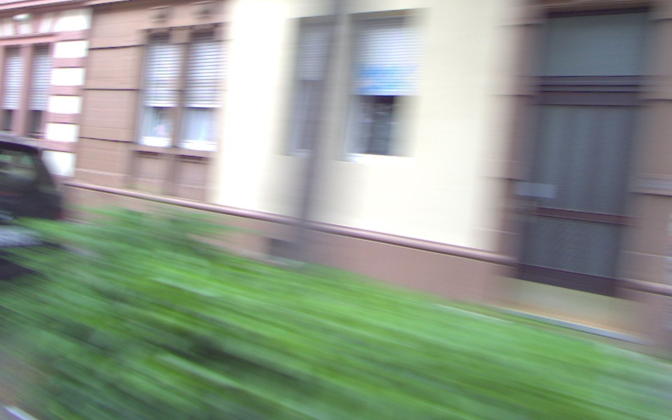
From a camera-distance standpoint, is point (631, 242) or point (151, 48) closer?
point (631, 242)

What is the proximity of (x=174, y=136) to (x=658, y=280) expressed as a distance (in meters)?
6.89

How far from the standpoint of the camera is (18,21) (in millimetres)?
10119

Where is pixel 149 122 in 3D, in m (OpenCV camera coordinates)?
(-3.41, -1.54, 8.99)

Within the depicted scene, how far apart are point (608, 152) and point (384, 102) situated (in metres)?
2.79

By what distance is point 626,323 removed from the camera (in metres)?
5.45

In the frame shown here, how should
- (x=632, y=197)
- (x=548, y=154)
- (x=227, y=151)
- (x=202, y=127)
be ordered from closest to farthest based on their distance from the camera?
(x=632, y=197) → (x=548, y=154) → (x=227, y=151) → (x=202, y=127)

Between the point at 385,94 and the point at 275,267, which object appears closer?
the point at 385,94

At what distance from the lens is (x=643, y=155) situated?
5.38 m

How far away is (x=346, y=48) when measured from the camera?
268 cm

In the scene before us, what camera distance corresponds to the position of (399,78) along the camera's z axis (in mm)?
6596

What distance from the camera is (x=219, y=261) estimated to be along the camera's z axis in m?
7.20

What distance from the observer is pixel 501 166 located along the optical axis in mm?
5778

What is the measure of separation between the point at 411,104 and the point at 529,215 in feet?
6.13

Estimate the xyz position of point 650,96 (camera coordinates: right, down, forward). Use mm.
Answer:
(3231, -1126, 5360)

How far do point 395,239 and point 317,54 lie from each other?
3.91 meters

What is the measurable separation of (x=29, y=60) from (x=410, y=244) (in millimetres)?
9141

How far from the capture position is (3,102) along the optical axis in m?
10.9

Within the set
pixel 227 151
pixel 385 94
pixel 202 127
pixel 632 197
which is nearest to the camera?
pixel 632 197

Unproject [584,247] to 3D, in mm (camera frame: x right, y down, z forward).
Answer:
(2685, 383, 5659)

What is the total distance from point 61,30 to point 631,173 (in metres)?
9.99

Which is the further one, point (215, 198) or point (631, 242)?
point (215, 198)

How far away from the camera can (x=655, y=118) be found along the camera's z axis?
5337 millimetres
